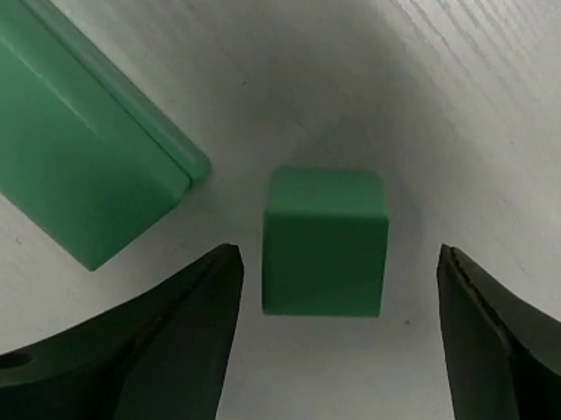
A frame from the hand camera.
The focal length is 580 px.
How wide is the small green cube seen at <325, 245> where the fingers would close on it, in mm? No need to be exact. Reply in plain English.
Around 29 mm across.
